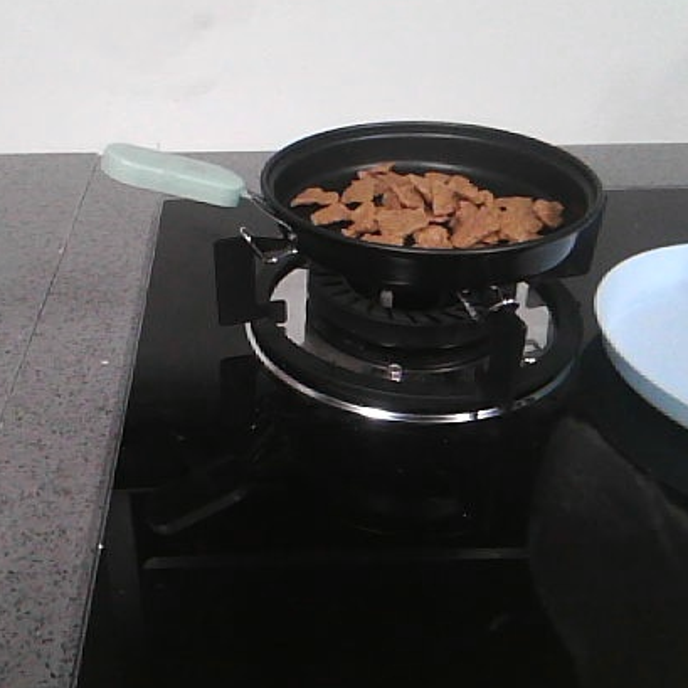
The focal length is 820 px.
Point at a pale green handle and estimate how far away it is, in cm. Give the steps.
Pixel: (157, 170)
Edges: (101, 158), (245, 191)
Apparent size = √((245 - 101)² + (191 - 158)²) = 148 px
Physical size ≈ 6.5 cm
Depth = focal length × physical size / apparent size = 820 × 6.5 / 148 = 36.0 cm
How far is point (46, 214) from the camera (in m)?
0.588
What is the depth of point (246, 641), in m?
0.290
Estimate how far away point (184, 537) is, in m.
0.331
